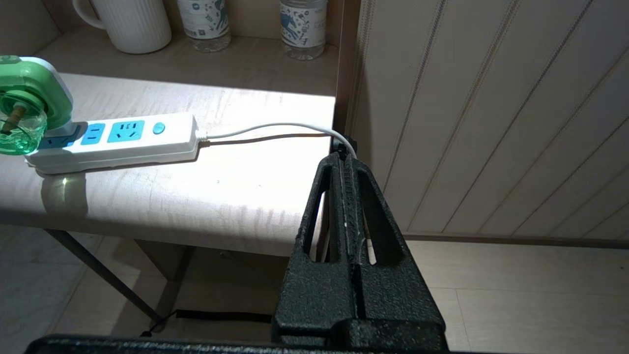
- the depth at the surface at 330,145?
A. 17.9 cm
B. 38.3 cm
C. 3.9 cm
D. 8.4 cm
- B.
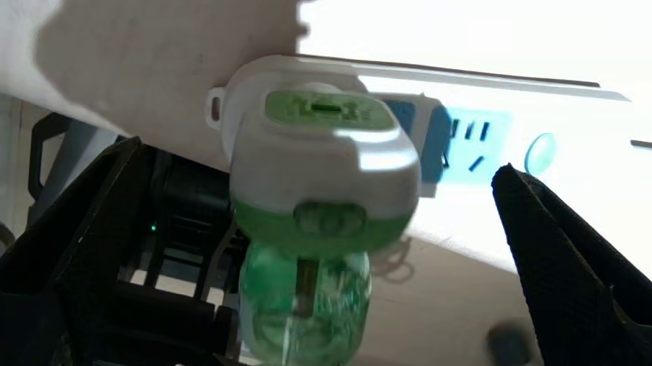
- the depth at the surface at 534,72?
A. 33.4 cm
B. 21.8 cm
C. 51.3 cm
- B.
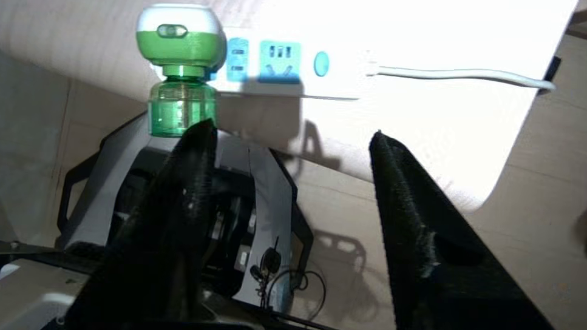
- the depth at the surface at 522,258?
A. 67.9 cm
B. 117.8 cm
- B.
